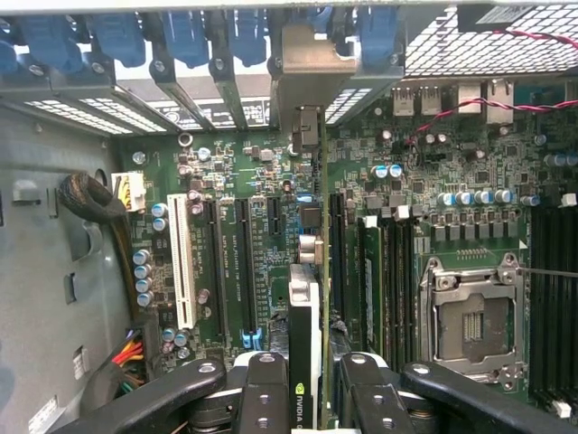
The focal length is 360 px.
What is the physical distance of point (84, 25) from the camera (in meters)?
0.113

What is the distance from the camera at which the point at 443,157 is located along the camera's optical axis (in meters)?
0.228

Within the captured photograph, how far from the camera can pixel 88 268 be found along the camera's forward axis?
0.632 feet

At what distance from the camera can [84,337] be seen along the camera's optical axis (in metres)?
0.184

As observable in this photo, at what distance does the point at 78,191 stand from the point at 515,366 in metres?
0.302

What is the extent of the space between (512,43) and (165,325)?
0.803ft

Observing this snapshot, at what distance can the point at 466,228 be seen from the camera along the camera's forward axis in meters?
0.238

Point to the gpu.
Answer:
(307, 298)

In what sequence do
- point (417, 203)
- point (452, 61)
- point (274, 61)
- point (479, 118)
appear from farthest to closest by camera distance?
point (417, 203), point (479, 118), point (452, 61), point (274, 61)

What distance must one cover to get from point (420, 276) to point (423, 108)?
0.112m

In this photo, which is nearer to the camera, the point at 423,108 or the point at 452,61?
the point at 452,61

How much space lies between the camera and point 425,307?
0.245 meters

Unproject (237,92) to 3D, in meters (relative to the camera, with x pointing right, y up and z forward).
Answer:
(-0.021, 0.052, 0.143)

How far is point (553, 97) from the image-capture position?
0.235m

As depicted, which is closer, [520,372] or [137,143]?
[137,143]

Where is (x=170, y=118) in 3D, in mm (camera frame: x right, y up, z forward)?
(-62, 53, 185)

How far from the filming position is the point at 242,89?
14.0 centimetres

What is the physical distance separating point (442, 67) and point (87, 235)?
0.677 ft

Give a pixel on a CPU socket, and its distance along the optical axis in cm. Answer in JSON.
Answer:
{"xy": [470, 322], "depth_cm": 25.0}
